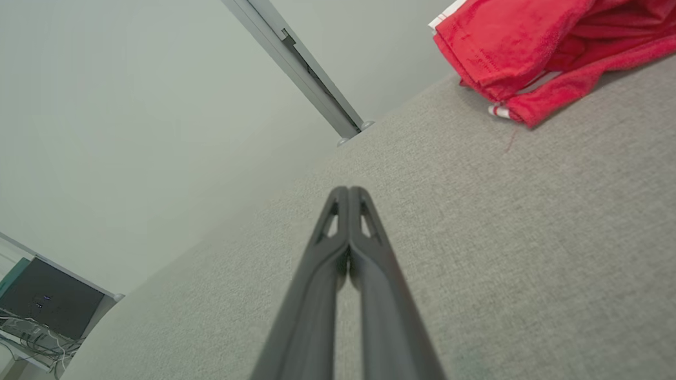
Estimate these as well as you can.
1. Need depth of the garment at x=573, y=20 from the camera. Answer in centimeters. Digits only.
19.0
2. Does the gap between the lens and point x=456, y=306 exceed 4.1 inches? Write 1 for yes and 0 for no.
1
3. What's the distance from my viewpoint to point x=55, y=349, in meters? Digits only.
1.650
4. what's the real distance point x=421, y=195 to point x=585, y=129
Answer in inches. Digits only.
4.6
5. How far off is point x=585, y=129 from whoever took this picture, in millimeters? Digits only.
196
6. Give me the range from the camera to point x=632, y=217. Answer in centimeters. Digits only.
14.8
